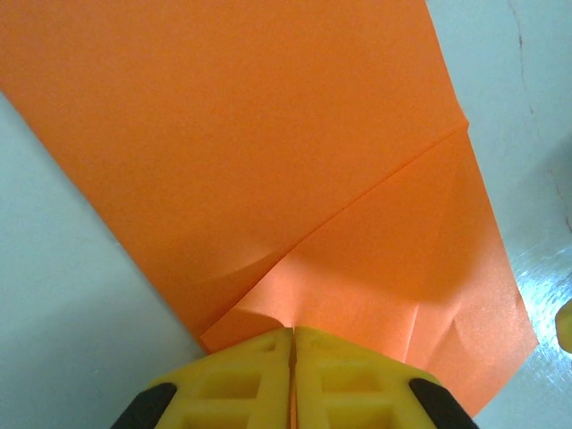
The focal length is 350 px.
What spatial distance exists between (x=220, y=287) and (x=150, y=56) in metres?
0.053

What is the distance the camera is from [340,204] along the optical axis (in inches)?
3.72

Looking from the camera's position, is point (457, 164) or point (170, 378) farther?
point (457, 164)

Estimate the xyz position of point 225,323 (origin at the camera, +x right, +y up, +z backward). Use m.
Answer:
(-0.015, -0.027, -0.086)

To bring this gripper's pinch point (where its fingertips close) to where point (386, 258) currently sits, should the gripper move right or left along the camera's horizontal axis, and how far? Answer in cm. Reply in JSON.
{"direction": "right", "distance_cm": 2.8}

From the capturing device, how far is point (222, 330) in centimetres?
8.6

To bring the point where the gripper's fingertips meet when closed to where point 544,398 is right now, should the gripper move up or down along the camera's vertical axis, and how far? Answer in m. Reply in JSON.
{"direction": "down", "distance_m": 0.044}

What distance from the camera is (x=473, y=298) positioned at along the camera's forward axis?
12.2cm

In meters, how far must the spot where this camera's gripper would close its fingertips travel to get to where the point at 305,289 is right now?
0.015

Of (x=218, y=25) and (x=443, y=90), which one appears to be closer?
(x=218, y=25)

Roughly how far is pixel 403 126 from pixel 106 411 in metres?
0.103

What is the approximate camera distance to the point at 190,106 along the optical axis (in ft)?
0.248

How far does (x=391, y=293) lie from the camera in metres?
0.106

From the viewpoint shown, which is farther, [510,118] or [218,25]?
[510,118]

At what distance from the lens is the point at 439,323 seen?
0.116 m

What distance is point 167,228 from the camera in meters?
0.077

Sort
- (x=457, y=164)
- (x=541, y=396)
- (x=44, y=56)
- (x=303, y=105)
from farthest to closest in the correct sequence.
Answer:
(x=541, y=396)
(x=457, y=164)
(x=303, y=105)
(x=44, y=56)

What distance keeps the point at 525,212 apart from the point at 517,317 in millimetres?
41

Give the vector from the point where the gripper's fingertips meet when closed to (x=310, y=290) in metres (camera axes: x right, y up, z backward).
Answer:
(0.005, 0.015, -0.001)

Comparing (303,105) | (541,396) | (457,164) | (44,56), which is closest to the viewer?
(44,56)

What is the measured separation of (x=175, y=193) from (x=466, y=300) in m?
0.103

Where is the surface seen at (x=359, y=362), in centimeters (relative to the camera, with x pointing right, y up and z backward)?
(1.5, -3.0, -7.0)

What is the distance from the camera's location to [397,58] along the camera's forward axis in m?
0.094

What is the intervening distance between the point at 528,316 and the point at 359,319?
82 mm

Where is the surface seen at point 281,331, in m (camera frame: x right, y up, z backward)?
(-0.001, -0.029, -0.086)

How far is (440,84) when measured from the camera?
101 millimetres
